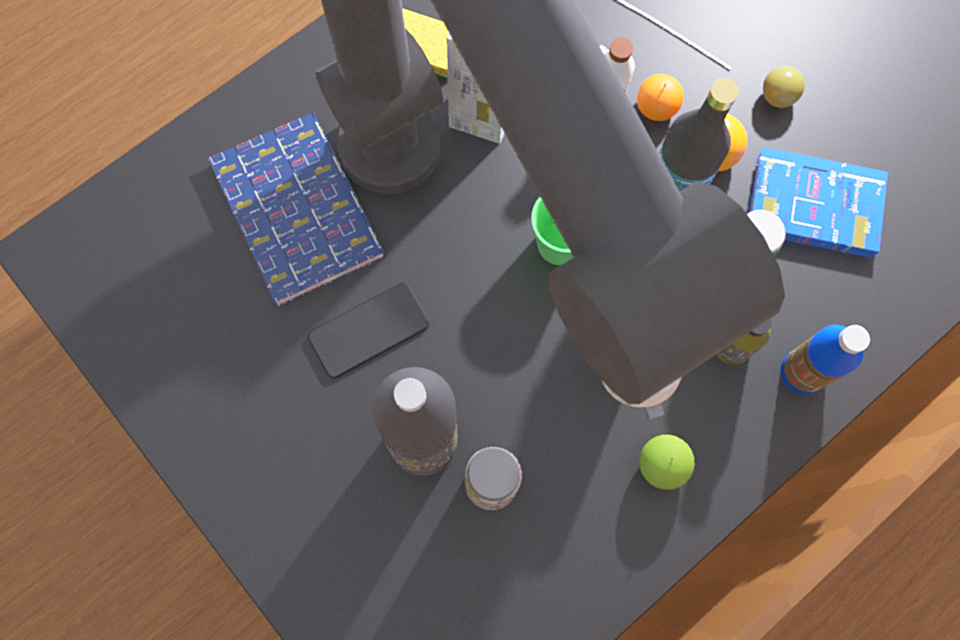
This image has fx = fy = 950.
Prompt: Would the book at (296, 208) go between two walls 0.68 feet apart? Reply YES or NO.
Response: YES

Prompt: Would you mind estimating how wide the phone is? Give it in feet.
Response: 0.2 feet

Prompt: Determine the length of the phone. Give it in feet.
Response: 0.5 feet

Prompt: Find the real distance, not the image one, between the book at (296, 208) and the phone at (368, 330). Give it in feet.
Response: 0.6 feet

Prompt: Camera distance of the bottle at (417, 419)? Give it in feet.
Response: 3.1 feet

